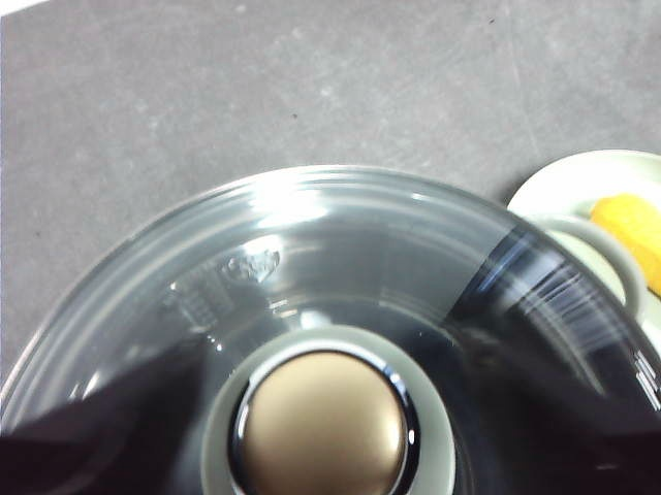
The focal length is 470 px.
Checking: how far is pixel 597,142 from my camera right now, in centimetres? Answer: 39.7cm from the camera.
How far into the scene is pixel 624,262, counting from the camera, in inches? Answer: Estimated at 8.4in.
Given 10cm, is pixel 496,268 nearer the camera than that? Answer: No.
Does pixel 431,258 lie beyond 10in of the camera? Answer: No.
